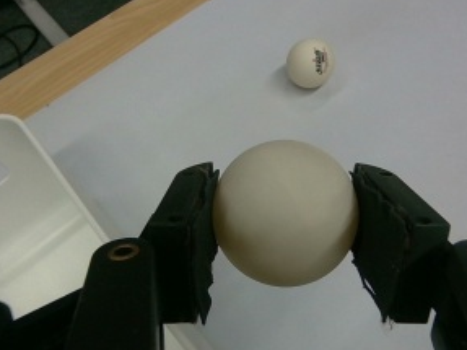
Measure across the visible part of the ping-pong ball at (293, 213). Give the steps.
True span ≈ 3.8 cm
Edges: (213, 213), (357, 213)
Span in the image = 357 - 213 = 144 px
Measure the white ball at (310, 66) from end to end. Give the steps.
True span ≈ 3.7 cm
Edges: (310, 39), (310, 87)
Span in the image = 87 - 39 = 48 px
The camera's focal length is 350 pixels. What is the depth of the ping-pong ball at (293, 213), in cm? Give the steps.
Depth = focal length · true span / span in the image = 350 · 3.8 / 144 = 9.2 cm
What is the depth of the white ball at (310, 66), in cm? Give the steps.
Depth = focal length · true span / span in the image = 350 · 3.7 / 48 = 27.0 cm
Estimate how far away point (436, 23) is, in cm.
33.7
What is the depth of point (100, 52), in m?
0.389
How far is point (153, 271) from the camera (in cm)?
6.6
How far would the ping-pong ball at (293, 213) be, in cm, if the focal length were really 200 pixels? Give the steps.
Depth = focal length · true span / span in the image = 200 · 3.8 / 144 = 5.3 cm
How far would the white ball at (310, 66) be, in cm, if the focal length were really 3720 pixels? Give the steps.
Depth = focal length · true span / span in the image = 3720 · 3.7 / 48 = 286.8 cm
